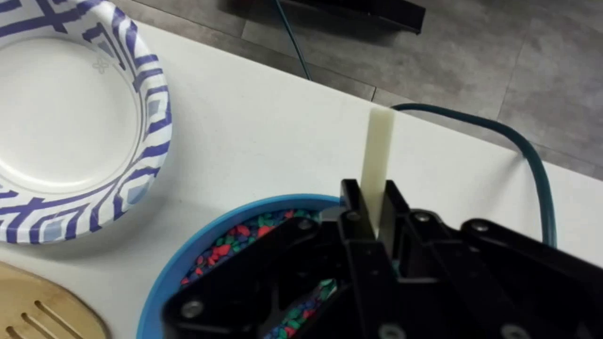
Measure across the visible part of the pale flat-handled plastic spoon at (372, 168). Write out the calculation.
Physical size: about 1.1 cm
Opposite edges: (361, 167), (387, 171)
Apparent size = sqrt((387 - 361)^2 + (171 - 167)^2) = 26 px
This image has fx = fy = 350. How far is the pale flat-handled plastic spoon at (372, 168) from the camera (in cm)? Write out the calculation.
Distance from the camera = focal length * physical size / apparent size = 350 * 1.1 / 26 = 14.8 cm
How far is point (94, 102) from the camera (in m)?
0.22
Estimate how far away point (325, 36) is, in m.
1.08
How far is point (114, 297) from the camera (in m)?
0.24
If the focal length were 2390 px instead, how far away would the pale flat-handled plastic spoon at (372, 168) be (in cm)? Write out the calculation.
Distance from the camera = focal length * physical size / apparent size = 2390 * 1.1 / 26 = 101.1 cm
